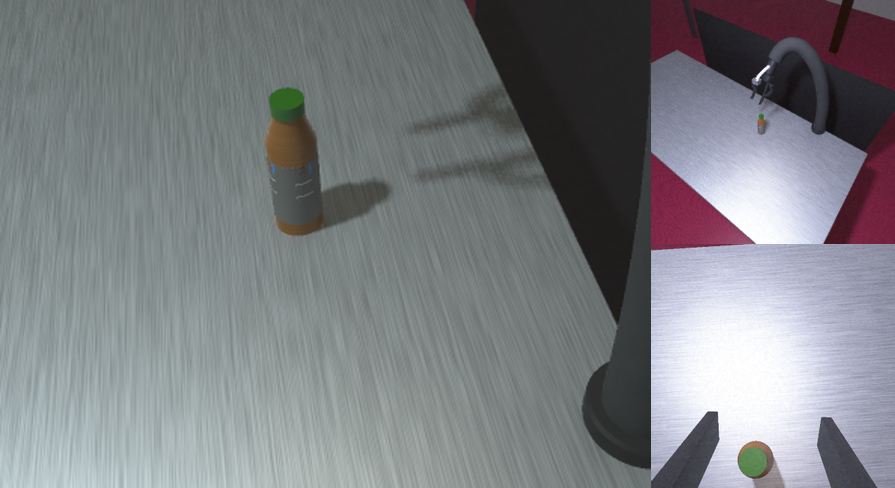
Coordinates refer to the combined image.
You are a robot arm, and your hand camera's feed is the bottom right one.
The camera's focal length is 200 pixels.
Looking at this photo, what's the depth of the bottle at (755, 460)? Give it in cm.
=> Roughly 20.1 cm.
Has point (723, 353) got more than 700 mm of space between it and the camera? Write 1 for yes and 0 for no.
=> 0
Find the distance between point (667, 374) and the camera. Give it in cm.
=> Maybe 38.9 cm.
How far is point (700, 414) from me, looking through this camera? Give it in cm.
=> 35.9 cm from the camera.
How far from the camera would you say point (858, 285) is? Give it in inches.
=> 18.8 in or so.
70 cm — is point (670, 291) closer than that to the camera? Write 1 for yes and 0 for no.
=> 1
